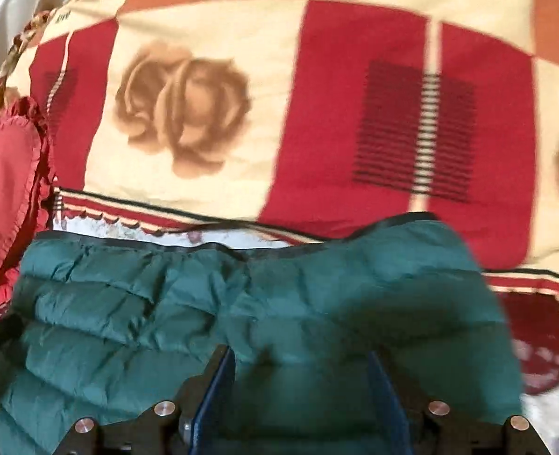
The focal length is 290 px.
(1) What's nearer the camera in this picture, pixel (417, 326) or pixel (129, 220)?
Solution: pixel (417, 326)
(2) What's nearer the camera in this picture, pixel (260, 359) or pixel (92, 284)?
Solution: pixel (260, 359)
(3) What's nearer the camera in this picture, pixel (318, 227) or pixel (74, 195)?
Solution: pixel (318, 227)
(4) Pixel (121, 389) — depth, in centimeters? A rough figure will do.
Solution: 11
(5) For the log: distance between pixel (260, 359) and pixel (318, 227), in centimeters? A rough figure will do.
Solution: 16
